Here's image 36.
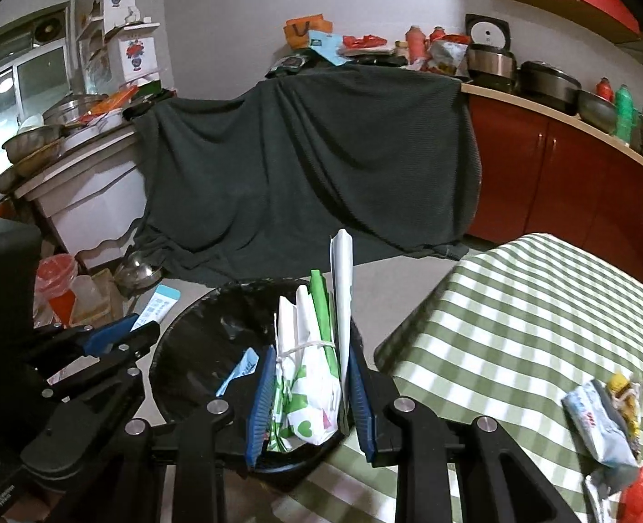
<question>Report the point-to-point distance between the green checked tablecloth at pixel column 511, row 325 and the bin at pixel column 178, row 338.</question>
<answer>Just about 34.3 centimetres.</answer>
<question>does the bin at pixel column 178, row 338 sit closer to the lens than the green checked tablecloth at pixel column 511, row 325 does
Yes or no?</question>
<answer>No</answer>
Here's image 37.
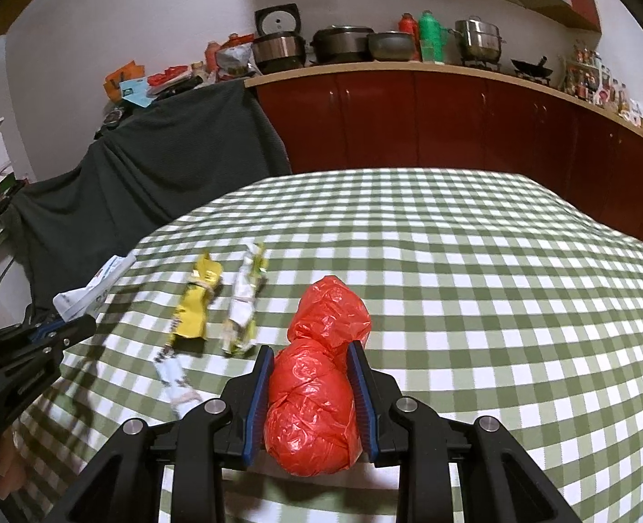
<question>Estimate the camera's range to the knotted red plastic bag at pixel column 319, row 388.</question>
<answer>Approximately 9.2 centimetres.</answer>
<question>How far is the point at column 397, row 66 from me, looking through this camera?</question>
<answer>96.3 centimetres from the camera.</answer>
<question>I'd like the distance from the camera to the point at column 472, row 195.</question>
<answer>Estimated at 34.2 centimetres.</answer>
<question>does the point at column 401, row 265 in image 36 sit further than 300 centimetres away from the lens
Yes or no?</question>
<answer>No</answer>
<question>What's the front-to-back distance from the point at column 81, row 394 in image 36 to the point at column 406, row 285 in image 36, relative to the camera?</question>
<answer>Approximately 100.9 centimetres.</answer>
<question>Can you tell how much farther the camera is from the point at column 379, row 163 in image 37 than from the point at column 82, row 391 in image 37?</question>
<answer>Approximately 111.1 centimetres.</answer>
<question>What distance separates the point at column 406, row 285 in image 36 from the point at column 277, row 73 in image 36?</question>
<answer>They're about 127.1 centimetres apart.</answer>
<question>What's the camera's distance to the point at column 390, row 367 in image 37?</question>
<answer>That's 15.4 centimetres.</answer>
